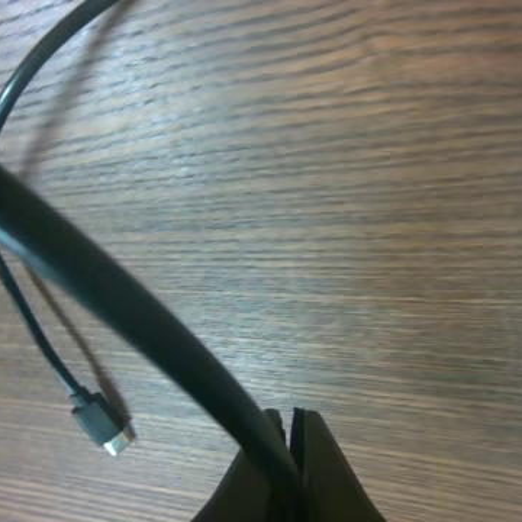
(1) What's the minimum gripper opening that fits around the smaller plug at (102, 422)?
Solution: Best guess: 12 millimeters.
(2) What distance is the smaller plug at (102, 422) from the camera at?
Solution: Roughly 156 millimeters.
